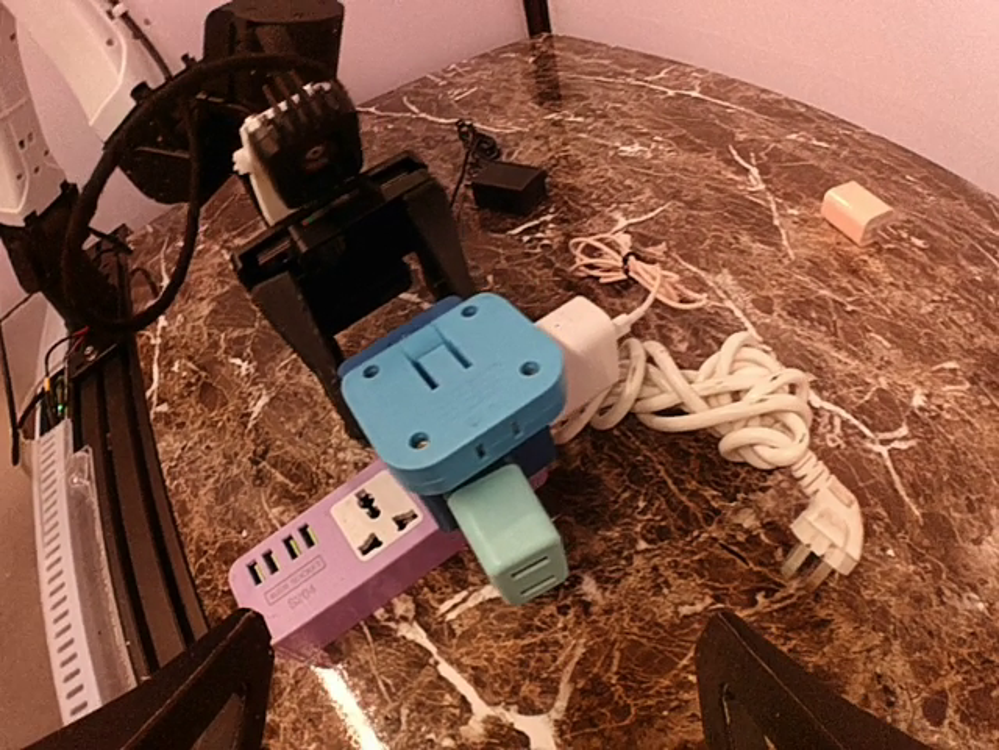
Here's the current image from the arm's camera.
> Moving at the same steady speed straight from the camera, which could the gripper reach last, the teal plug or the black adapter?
the black adapter
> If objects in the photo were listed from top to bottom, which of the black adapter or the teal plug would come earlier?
the black adapter
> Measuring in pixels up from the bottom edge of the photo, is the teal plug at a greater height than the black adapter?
no
